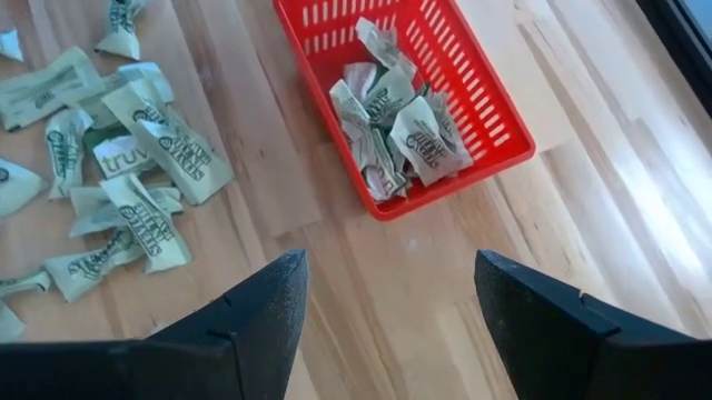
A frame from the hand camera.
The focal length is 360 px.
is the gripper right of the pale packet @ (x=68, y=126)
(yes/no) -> yes
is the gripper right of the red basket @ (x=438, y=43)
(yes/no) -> no
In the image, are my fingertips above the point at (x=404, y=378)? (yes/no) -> yes
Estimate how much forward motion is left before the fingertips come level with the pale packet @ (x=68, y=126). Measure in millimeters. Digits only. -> 128
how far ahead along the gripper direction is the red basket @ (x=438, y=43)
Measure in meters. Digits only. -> 0.184
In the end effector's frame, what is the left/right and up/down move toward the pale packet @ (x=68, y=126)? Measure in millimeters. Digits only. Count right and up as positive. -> [-194, 21]
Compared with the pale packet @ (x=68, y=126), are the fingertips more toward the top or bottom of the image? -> bottom
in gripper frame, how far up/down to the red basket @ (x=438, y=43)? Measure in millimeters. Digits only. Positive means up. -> 71
